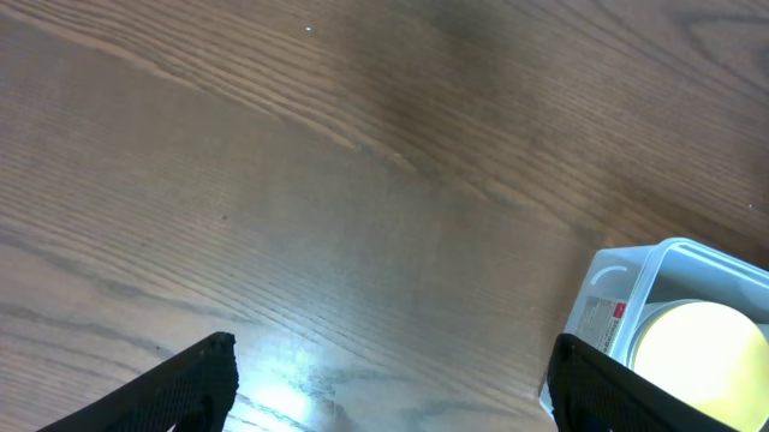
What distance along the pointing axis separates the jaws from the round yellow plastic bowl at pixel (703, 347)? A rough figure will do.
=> 17 cm along the approach axis.
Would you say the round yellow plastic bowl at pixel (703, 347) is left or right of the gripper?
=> Should be right.
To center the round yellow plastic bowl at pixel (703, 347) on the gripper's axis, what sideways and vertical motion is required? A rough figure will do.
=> Shift 26 cm right and 16 cm down.
